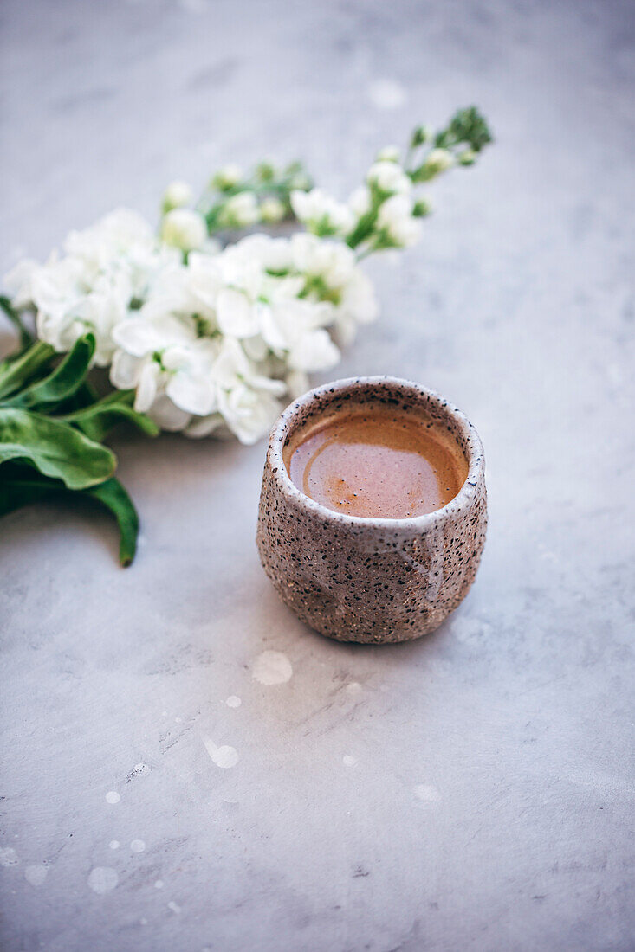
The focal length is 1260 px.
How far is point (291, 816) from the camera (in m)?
0.400
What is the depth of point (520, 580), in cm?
46.1
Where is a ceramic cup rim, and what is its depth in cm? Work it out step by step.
Position in the image: (375, 521)
Opposite edges: (270, 437), (483, 473)
Span in pixels = √((483 − 270)² + (473 − 437)²) = 216 px
True span ≈ 7.1 cm
Depth = focal length × true span ÷ span in pixels = 1260 × 7.1 ÷ 216 = 41.4 cm
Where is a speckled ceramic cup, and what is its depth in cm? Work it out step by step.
Position in the image: (371, 550)
Opposite edges: (369, 377), (372, 641)
Span in pixels = √((372 − 369)² + (641 − 377)²) = 264 px
True span ≈ 8.5 cm
Depth = focal length × true span ÷ span in pixels = 1260 × 8.5 ÷ 264 = 40.6 cm
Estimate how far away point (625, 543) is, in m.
0.471
